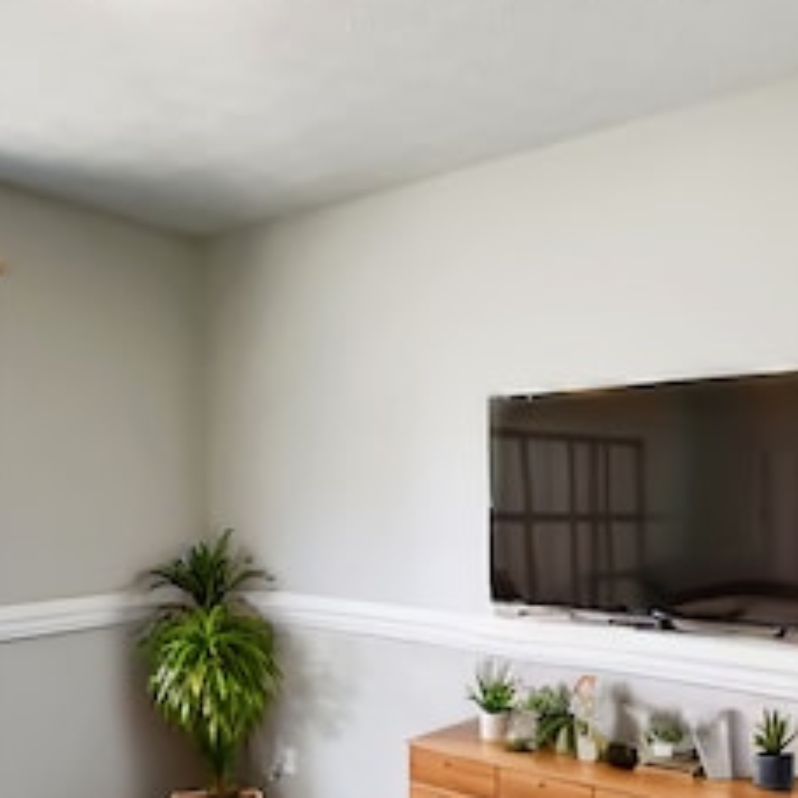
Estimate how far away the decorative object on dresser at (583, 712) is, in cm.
316.6
